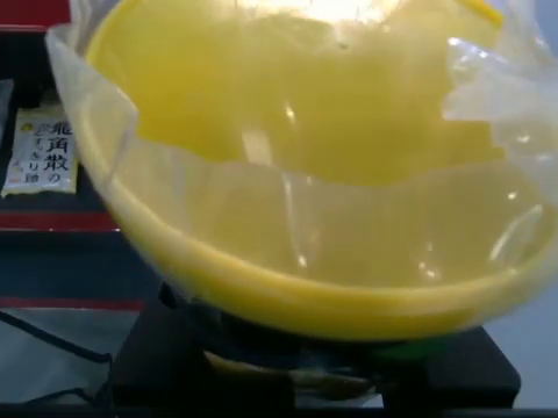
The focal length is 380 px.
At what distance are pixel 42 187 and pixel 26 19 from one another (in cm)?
41.8

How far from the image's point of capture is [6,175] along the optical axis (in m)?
0.658

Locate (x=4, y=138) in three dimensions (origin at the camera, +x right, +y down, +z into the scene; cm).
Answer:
(-53.1, -13.6, 70.9)

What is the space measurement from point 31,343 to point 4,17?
0.990 metres

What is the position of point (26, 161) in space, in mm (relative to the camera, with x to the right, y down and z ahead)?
(-459, -85, 670)

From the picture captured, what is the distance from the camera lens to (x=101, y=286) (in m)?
0.999

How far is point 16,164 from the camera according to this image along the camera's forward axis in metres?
0.667

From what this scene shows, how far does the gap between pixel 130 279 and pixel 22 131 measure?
46.8 cm

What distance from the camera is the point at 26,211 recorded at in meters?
0.656

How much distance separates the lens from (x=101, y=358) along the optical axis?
100.7cm

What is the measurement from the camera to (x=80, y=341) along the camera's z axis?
40.16 inches

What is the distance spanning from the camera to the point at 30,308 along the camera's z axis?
1.047 m

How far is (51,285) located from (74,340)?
16.8cm

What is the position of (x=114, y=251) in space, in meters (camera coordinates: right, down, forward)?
(-0.457, 0.119, 1.039)

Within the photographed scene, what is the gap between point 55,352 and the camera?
39.81 inches

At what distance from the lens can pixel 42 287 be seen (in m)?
0.990
